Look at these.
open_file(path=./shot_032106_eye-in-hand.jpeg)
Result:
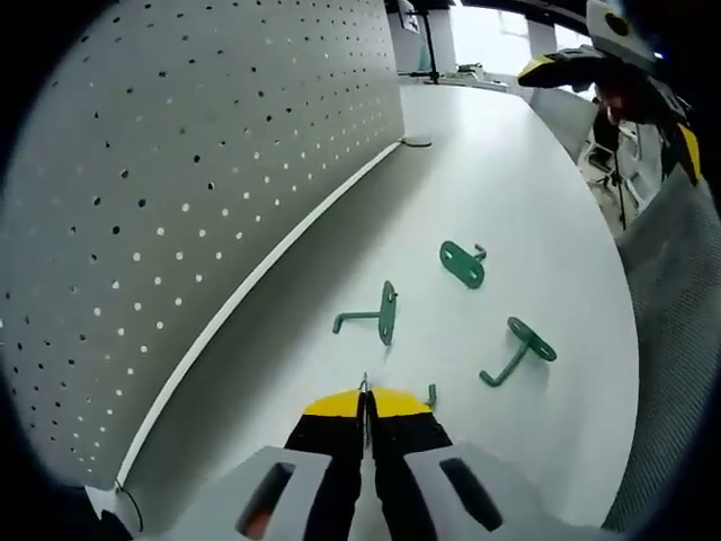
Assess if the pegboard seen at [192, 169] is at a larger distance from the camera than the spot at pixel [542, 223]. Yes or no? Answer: No
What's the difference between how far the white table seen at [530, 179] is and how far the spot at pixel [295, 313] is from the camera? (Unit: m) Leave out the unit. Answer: 0.078
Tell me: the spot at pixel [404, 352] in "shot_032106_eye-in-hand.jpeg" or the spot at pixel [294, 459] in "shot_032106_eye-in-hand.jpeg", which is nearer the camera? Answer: spot at pixel [294, 459] in "shot_032106_eye-in-hand.jpeg"
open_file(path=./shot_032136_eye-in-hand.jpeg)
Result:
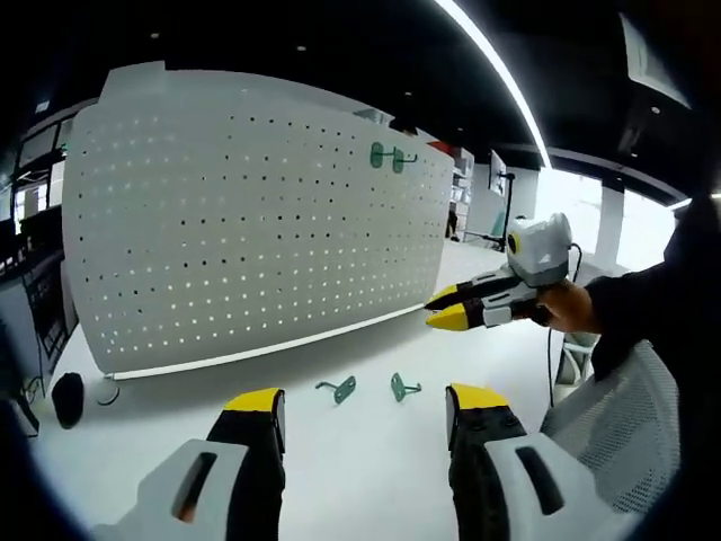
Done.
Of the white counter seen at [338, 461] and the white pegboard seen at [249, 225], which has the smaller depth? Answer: white counter
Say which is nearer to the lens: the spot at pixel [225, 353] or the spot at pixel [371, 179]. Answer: spot at pixel [225, 353]
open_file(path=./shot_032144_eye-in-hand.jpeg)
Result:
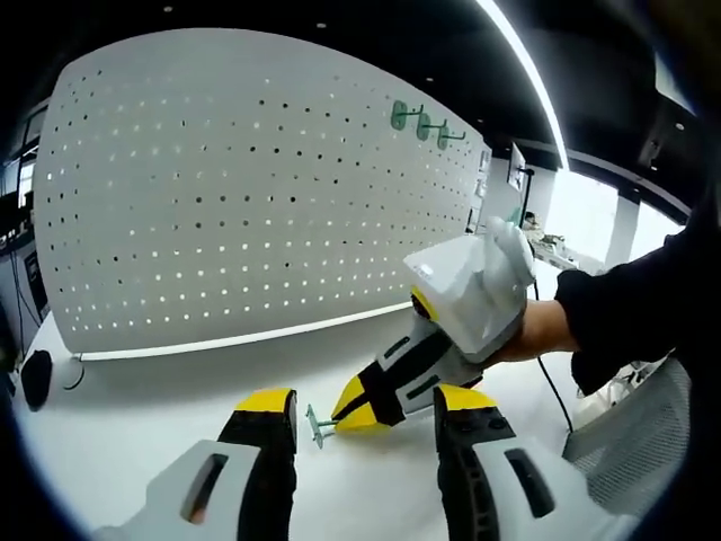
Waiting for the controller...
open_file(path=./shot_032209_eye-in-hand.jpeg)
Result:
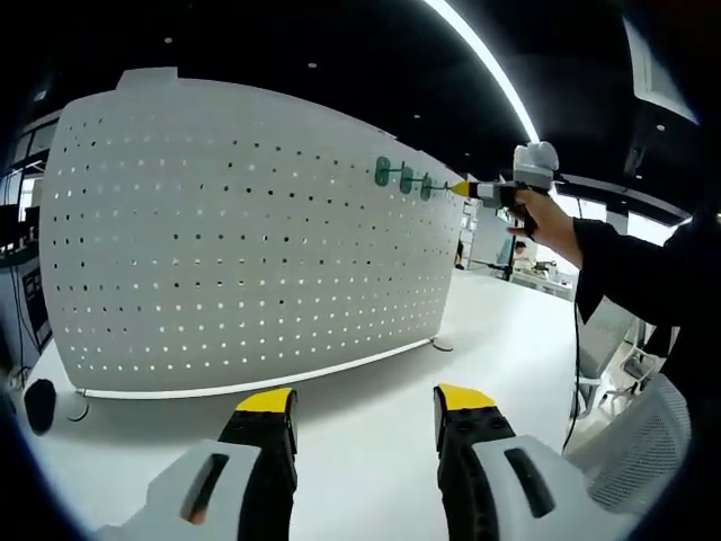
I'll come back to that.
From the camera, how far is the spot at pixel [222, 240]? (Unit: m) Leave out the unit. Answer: 0.220
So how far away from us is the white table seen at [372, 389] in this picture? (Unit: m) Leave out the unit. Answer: 0.331
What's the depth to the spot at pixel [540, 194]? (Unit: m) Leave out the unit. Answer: 0.256
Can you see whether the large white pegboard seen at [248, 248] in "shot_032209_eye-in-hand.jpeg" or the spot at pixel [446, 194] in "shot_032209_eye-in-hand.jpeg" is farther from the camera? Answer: spot at pixel [446, 194] in "shot_032209_eye-in-hand.jpeg"
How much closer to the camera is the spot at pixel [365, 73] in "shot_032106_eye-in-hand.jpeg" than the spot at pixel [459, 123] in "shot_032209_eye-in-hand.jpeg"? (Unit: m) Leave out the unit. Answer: 2.547
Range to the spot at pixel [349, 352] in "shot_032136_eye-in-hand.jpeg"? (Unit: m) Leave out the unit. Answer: 0.374
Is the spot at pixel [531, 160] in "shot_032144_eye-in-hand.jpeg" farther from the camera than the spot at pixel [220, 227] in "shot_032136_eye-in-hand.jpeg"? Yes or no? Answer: Yes
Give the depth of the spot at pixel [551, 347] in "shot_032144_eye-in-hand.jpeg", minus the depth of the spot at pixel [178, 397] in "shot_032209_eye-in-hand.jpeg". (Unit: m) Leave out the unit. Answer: -0.057
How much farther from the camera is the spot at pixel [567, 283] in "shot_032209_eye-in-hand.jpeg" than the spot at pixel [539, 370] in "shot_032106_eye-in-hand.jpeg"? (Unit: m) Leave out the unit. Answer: 2.572
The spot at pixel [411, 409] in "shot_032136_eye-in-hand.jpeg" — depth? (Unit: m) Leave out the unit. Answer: 0.263
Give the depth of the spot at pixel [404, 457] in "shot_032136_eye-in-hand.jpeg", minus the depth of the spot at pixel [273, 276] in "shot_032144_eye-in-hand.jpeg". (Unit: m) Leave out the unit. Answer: -0.072
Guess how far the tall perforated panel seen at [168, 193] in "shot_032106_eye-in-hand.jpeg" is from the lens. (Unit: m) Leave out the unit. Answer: 0.115
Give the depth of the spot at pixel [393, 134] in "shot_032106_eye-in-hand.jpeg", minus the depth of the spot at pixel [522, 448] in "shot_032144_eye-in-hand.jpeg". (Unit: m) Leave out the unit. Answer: 0.313
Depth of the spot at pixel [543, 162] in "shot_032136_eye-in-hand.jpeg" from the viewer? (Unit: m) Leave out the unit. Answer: 3.701
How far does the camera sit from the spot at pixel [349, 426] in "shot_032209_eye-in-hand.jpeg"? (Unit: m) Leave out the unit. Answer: 0.250
